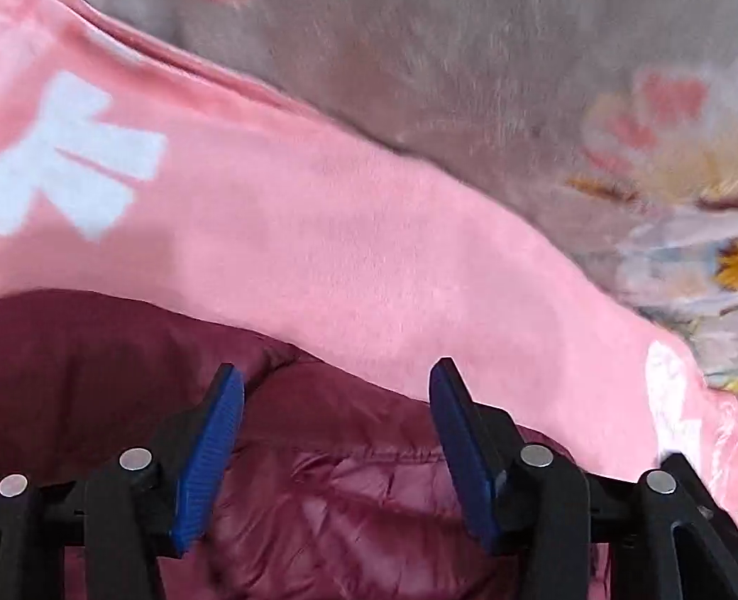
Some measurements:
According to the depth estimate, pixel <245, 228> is 22.4 cm from the camera.
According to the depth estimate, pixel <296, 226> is 23.8 cm from the camera.
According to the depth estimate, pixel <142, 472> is 6.8 cm from the camera.
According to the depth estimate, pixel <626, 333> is 39.7 cm from the camera.
